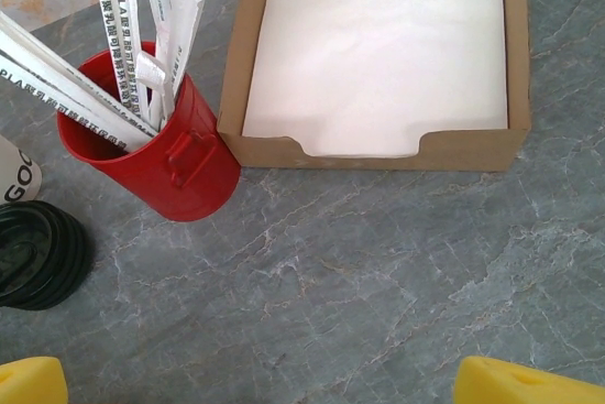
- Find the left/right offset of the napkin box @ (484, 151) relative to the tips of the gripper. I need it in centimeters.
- Right: 14.9 cm
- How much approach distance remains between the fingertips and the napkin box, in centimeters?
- 20.3 cm
